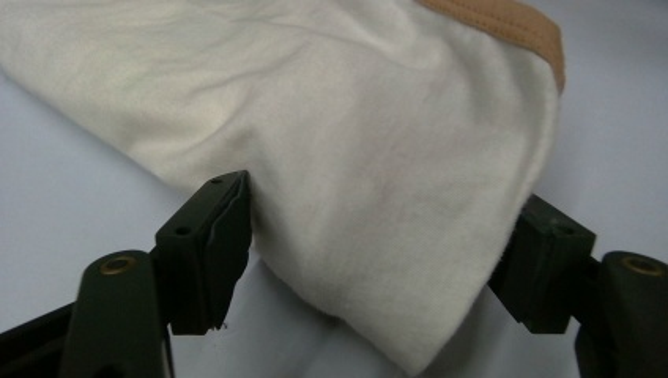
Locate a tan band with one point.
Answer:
(512,19)

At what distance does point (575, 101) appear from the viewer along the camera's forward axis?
5.08 inches

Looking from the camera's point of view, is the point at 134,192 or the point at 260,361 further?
the point at 134,192

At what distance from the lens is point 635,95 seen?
128 millimetres

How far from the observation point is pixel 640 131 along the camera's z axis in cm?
12.0

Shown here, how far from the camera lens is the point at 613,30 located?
0.475 feet

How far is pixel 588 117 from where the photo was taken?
4.93 inches

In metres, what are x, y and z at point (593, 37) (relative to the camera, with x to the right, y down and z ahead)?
(0.110, -0.065, 0.144)

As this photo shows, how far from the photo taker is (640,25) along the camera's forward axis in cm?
14.6

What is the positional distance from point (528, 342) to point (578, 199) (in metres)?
0.050

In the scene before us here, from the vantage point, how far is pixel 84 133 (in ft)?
0.446

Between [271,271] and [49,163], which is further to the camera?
[49,163]

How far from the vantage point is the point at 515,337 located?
96mm

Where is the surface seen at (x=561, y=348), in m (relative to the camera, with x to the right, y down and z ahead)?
(0.062, 0.043, 0.092)

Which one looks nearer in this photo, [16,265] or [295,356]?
[295,356]

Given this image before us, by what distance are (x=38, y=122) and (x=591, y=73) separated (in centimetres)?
23.1

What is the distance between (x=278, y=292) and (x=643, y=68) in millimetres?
163

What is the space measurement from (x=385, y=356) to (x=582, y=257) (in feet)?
0.186
